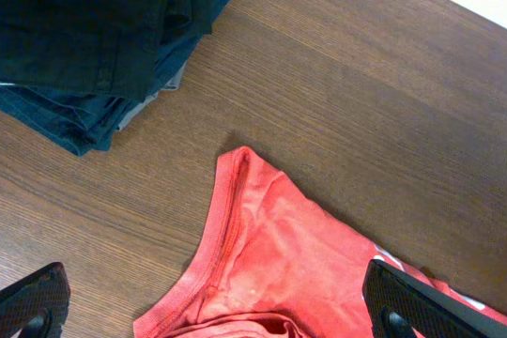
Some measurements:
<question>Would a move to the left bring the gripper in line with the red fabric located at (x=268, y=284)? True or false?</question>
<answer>False.</answer>
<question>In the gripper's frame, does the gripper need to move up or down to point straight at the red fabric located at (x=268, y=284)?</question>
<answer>Down.</answer>
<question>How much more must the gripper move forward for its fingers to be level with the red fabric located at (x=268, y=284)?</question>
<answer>14.9 cm.</answer>
